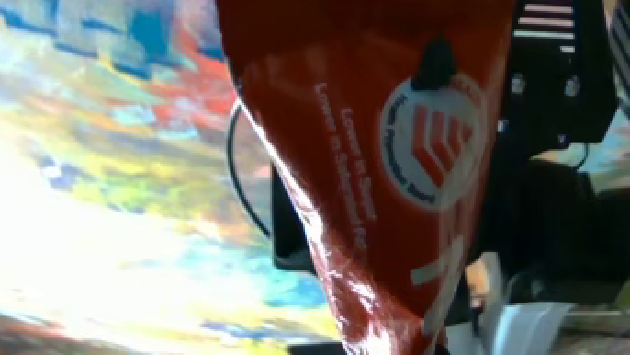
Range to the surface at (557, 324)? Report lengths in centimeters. Around 40.5cm.
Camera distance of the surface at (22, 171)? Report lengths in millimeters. Its depth is about 1230mm.
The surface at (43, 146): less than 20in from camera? No.
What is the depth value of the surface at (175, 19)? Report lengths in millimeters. It's 940mm away.
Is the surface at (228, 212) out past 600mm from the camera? Yes.
